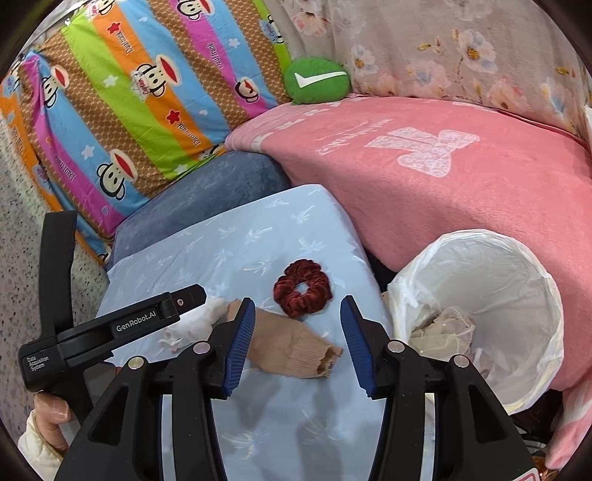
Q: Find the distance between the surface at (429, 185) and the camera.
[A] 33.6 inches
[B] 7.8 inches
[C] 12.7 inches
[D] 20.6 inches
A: [C] 12.7 inches
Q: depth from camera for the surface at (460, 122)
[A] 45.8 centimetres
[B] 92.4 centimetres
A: [A] 45.8 centimetres
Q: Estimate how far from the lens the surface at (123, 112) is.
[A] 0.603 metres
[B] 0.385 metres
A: [A] 0.603 metres
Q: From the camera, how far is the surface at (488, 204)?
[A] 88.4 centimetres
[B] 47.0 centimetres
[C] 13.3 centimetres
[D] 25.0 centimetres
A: [D] 25.0 centimetres
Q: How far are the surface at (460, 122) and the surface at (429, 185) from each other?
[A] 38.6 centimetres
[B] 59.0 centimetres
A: [A] 38.6 centimetres
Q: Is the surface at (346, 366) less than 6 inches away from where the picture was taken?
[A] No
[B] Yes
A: [A] No
